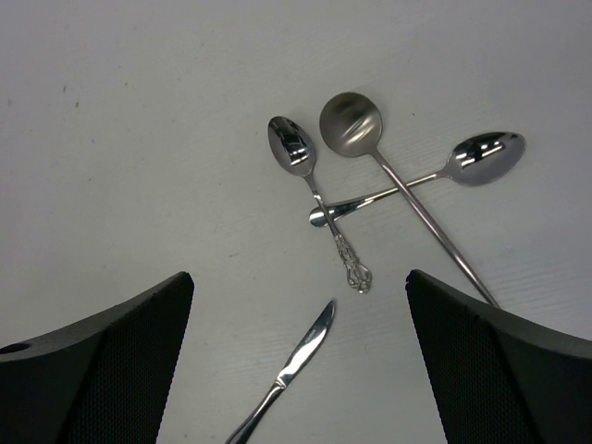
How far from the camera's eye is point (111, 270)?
0.39 meters

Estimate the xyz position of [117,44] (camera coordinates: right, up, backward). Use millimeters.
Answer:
(-197, 194, -381)

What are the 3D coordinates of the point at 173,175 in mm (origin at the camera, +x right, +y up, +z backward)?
(-130, 52, -362)

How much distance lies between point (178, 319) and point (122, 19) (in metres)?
0.38

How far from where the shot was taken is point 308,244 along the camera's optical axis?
32.0cm

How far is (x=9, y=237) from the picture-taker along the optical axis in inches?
17.31

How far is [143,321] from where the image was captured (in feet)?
0.34

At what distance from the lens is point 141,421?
102 mm

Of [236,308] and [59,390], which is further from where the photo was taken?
[236,308]

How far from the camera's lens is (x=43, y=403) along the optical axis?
6.4cm

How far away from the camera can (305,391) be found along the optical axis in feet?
1.06

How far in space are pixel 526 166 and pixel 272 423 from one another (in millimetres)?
306

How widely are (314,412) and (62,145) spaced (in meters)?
0.39

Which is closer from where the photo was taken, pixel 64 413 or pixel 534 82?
pixel 64 413

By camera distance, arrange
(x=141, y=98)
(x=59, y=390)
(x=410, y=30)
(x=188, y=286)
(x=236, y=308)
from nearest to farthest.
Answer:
1. (x=59, y=390)
2. (x=188, y=286)
3. (x=410, y=30)
4. (x=236, y=308)
5. (x=141, y=98)

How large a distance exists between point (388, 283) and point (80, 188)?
345 millimetres

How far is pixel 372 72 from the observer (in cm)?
29.9

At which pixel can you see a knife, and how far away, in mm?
(299,360), 324 mm
